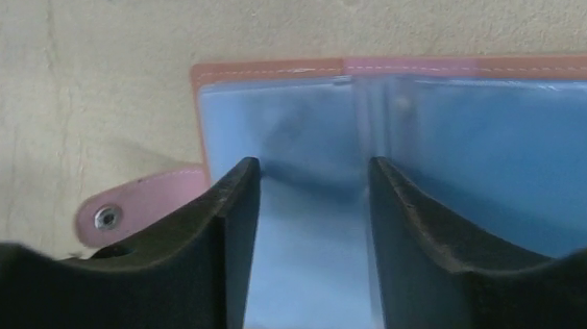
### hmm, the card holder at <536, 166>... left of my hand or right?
Right

